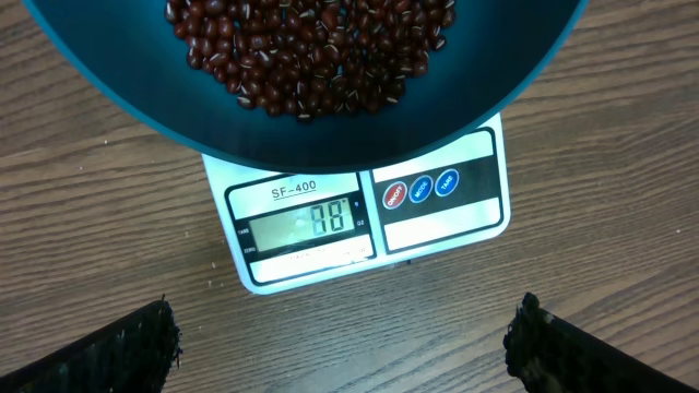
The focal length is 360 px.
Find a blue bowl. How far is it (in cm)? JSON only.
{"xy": [113, 36], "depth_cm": 11.1}
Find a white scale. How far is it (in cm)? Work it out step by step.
Position in the image: (319, 227)
Opposite edges: (222, 226), (507, 187)
Apparent span = sqrt((507 - 222)^2 + (226 - 187)^2) = 288 px
True span: about 15.3 cm
Depth = focal length * true span / apparent span = 360 * 15.3 / 288 = 19.1 cm
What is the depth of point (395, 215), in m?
0.190
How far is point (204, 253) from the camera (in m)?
0.200
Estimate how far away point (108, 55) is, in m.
0.104
